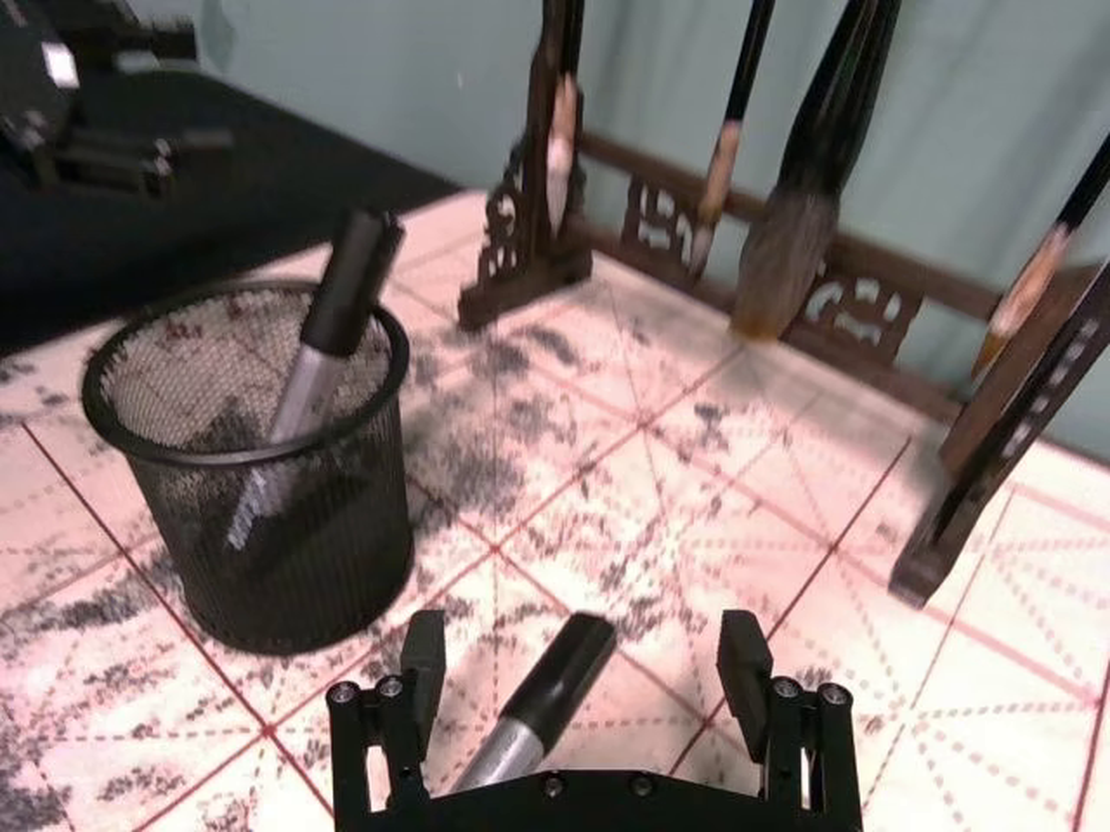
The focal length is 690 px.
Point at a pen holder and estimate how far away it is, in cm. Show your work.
Position in the image: (182, 390)
Opposite edges: (202, 293), (375, 617)
Apparent size = √((375 − 202)² + (617 − 293)²) = 367 px
Actual size ≈ 12.4 cm
Depth = focal length × actual size / apparent size = 690 × 12.4 / 367 = 23.3 cm
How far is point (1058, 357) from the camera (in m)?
0.225
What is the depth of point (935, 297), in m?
0.255
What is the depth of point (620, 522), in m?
0.282
